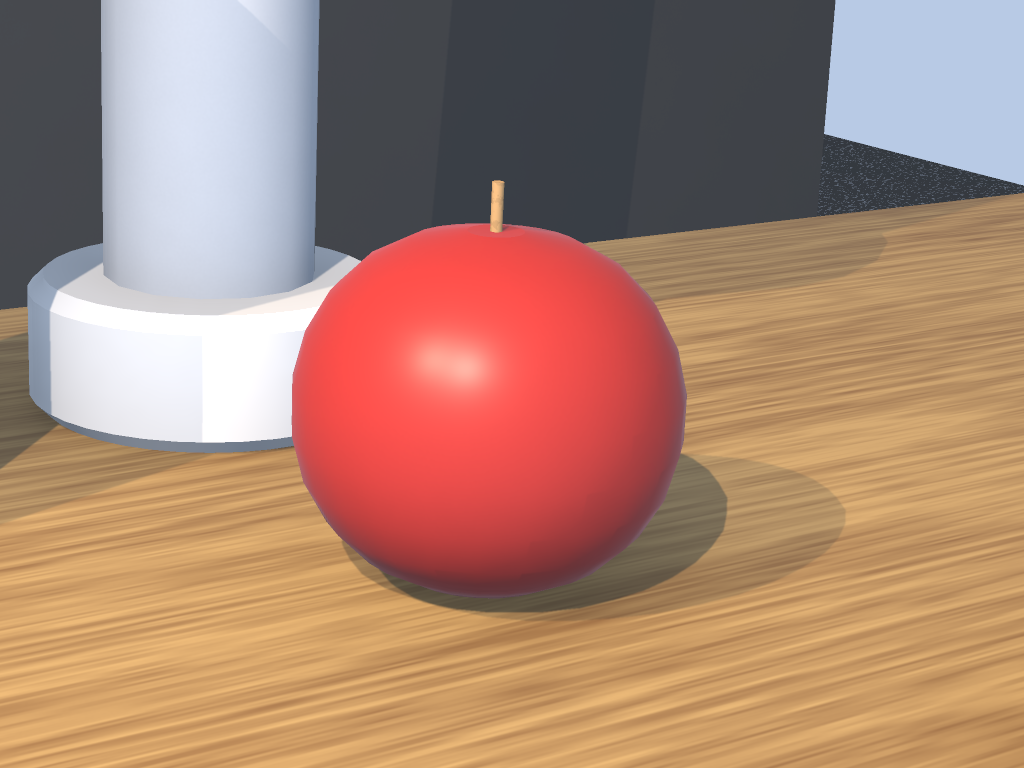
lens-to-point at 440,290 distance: 0.428 metres
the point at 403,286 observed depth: 0.432 metres
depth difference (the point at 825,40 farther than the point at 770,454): 0.480 metres
